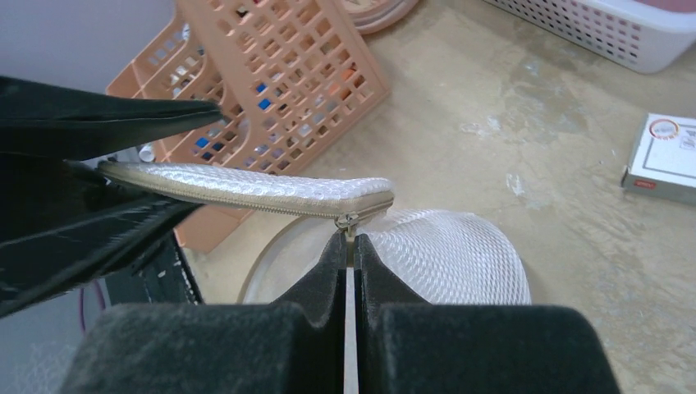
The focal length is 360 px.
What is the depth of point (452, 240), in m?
0.321
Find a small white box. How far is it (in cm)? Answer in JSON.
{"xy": [661, 170], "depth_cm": 25.8}
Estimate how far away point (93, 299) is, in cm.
52.3
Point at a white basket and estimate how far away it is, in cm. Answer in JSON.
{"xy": [638, 34], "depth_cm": 26.4}
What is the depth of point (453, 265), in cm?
30.4
